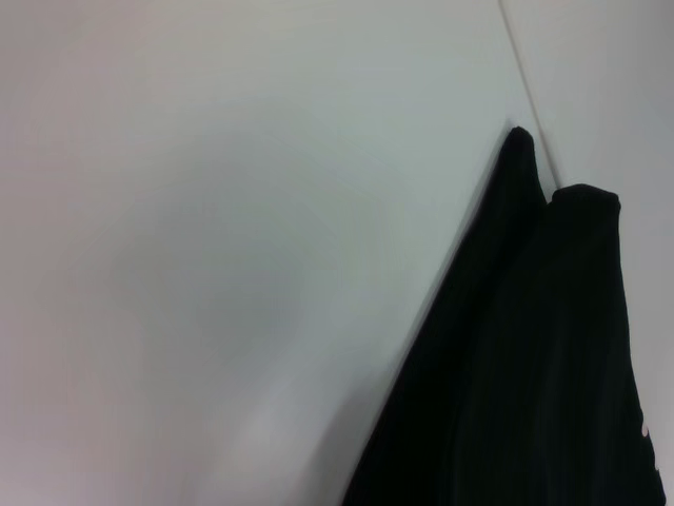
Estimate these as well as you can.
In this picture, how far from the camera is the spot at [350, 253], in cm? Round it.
About 20 cm.
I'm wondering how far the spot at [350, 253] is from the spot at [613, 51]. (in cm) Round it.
About 33 cm.
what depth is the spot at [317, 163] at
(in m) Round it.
About 0.19 m.
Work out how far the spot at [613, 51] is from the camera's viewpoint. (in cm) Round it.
About 44 cm.
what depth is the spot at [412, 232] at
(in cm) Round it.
About 23 cm.
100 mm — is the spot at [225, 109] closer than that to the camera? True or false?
False.
